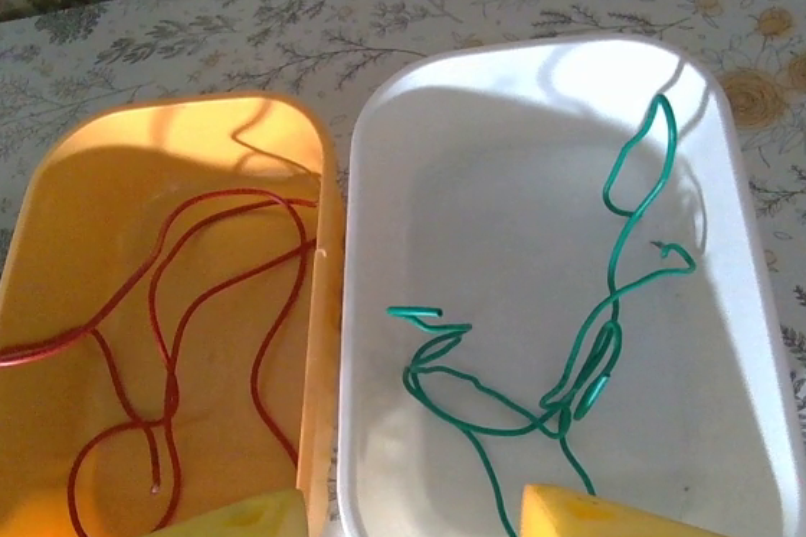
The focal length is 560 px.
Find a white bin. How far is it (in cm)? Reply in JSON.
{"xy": [749, 389], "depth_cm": 21.3}
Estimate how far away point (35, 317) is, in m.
0.28
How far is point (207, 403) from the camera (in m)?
0.30
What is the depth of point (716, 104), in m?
0.23
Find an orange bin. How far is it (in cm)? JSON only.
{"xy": [43, 434], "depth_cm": 27.9}
